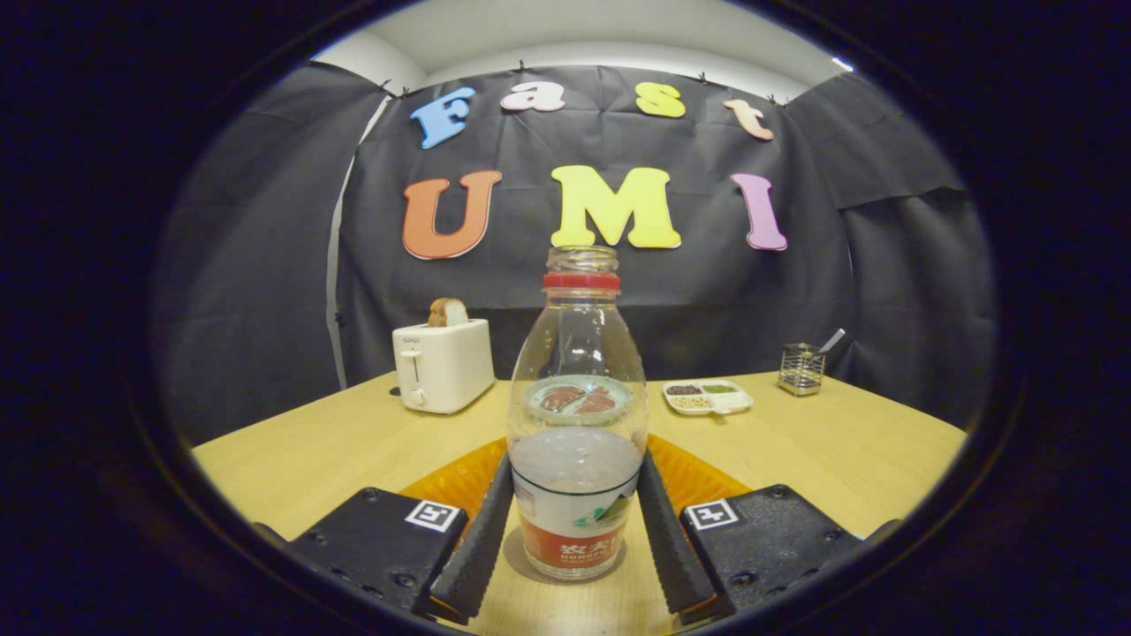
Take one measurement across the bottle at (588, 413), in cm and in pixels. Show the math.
Actual size ≈ 5.2 cm
Edges: (509, 411), (646, 415)
Size in the image = √((646 − 509)² + (415 − 411)²) = 137 px
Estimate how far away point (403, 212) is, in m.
0.69
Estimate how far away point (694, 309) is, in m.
0.69
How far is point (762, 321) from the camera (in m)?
0.69
